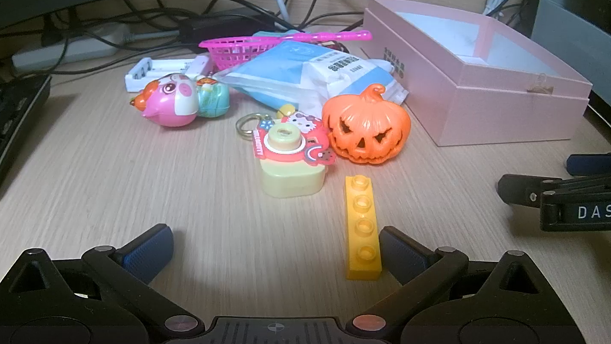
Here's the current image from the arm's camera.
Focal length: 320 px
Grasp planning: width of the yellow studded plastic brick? Looks like 0.014 m.
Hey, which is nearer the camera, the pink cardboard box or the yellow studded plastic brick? Looks like the yellow studded plastic brick.
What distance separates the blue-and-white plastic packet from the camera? 0.212 m, roughly.
